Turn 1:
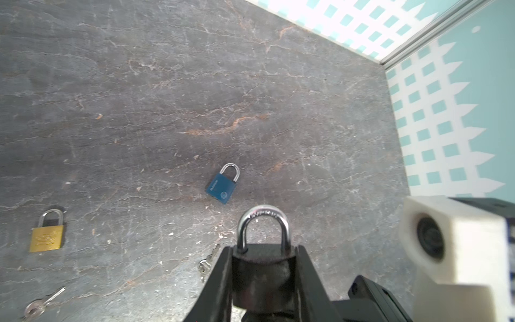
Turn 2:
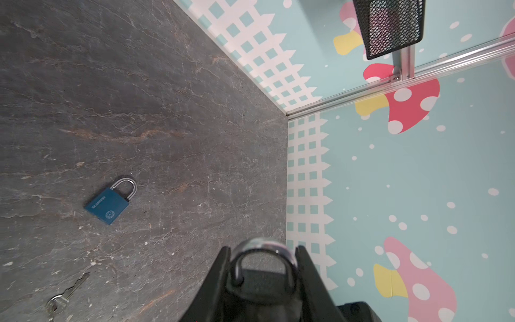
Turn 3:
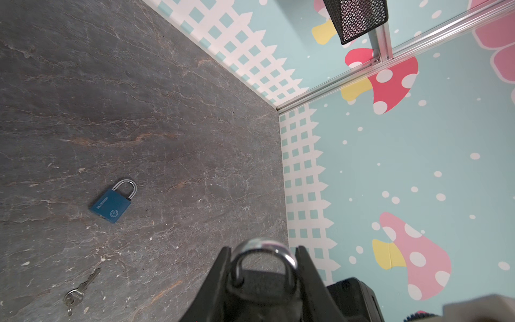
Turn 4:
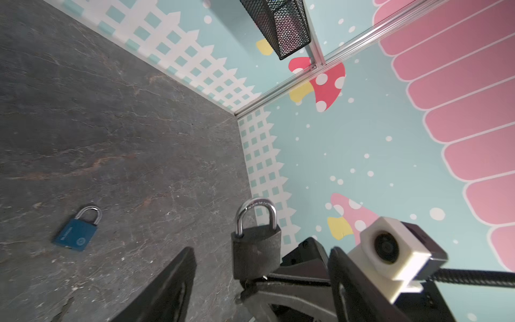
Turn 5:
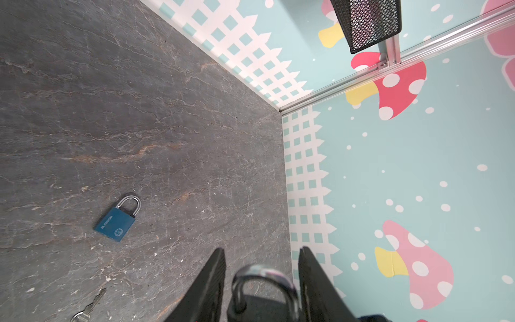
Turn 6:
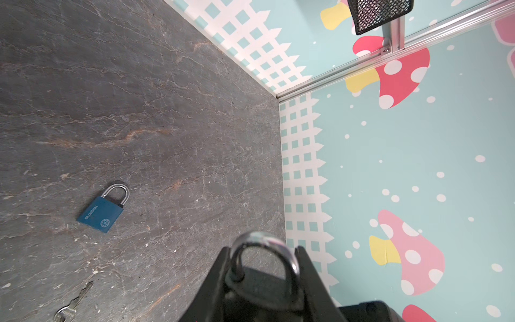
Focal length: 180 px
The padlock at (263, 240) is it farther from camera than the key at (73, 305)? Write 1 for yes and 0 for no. 0
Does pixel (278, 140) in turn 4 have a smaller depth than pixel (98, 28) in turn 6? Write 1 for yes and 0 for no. 0
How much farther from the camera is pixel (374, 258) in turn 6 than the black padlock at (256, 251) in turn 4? 16 inches
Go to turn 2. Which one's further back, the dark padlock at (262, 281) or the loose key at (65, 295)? The loose key
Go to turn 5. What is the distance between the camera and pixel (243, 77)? About 26 inches
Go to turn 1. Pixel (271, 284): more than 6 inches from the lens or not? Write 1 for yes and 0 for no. 0
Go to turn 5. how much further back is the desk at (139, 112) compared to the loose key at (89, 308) About 4 inches
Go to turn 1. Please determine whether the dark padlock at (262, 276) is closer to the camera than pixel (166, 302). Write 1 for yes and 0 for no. 1
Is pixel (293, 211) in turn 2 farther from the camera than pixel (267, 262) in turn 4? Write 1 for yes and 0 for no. 1
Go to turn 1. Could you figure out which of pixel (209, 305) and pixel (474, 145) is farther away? Pixel (474, 145)
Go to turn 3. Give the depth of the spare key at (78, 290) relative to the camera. About 9 inches
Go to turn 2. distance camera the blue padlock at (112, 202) About 10 inches
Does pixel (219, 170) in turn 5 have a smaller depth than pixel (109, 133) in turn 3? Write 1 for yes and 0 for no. 0
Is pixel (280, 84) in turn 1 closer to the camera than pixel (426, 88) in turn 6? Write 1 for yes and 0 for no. 1
